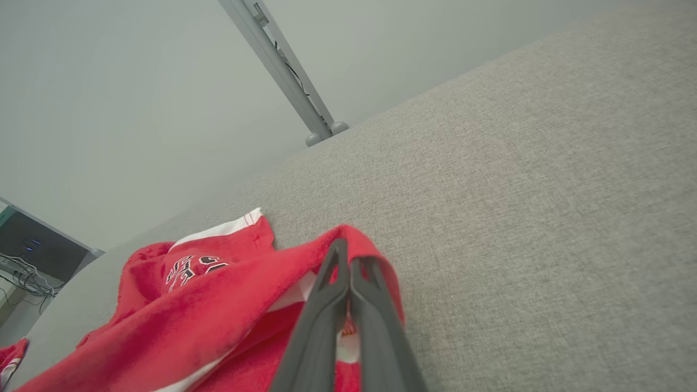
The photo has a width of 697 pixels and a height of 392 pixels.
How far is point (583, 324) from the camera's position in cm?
10.2

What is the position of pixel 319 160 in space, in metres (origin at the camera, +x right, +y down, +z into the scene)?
(-0.031, -0.037, 0.308)

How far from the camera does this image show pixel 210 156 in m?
0.721

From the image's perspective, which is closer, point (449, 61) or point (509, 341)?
point (509, 341)

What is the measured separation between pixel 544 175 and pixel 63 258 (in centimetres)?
241.7

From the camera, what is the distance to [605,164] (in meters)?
0.142

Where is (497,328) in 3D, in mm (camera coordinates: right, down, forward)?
(63, 56, 115)

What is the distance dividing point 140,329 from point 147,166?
0.739m

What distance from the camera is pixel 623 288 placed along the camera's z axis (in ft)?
0.337

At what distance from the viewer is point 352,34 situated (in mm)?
545

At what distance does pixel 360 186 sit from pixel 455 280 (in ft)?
0.380

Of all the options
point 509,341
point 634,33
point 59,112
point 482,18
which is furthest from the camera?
point 59,112

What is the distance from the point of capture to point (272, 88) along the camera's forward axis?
613 mm

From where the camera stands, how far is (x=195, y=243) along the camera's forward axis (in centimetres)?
22.7

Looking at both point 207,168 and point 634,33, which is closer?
point 634,33

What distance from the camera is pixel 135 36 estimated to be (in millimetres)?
542

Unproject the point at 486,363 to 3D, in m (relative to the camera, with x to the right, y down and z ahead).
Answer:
(0.056, 0.068, 0.108)

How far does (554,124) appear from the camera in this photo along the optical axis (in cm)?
17.8

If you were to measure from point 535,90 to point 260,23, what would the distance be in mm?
503

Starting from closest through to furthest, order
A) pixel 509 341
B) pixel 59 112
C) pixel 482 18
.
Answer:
pixel 509 341 → pixel 482 18 → pixel 59 112

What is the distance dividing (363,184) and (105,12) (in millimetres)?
628

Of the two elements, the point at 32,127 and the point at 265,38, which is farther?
the point at 32,127

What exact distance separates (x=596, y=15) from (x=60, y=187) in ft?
3.849
